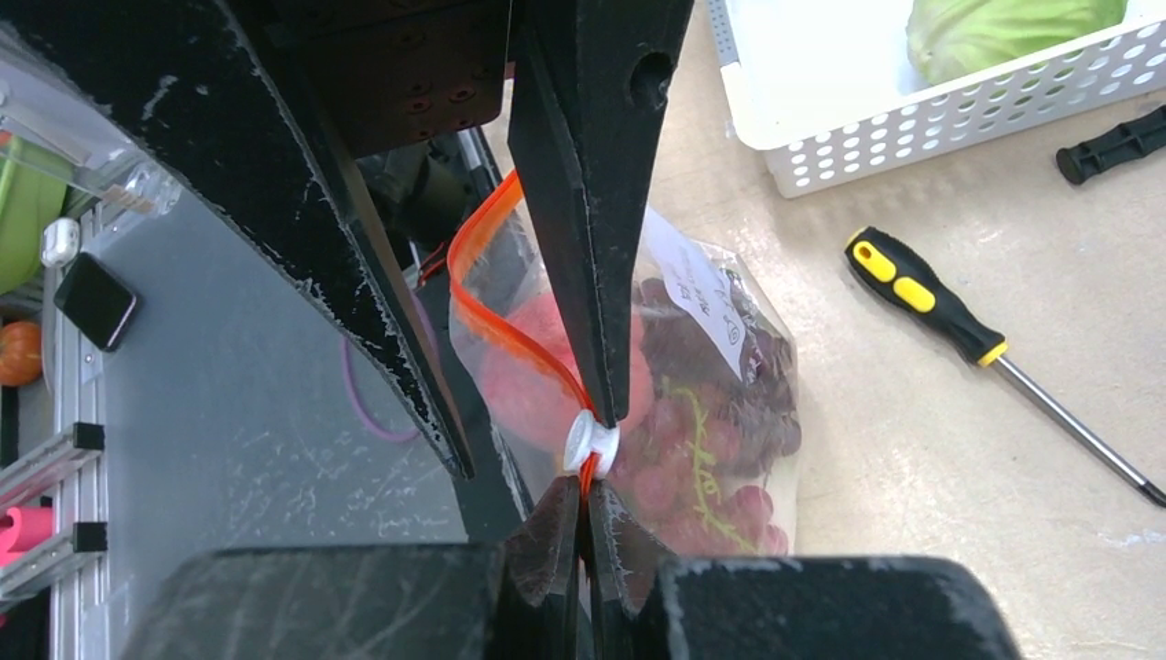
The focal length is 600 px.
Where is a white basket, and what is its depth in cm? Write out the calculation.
Position in the image: (855, 136)
Endpoints: (729, 99), (1121, 99)
Apparent size = 1121 - 729 = 392 px
Actual size ≈ 21.9 cm
Depth = focal length * actual size / apparent size = 600 * 21.9 / 392 = 33.5 cm
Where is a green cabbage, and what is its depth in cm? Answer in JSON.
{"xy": [970, 35], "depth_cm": 31.0}
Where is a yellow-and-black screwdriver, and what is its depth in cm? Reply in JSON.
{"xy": [893, 268], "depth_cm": 33.9}
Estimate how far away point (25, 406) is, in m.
2.32
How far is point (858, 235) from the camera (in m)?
0.35
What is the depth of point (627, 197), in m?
0.10
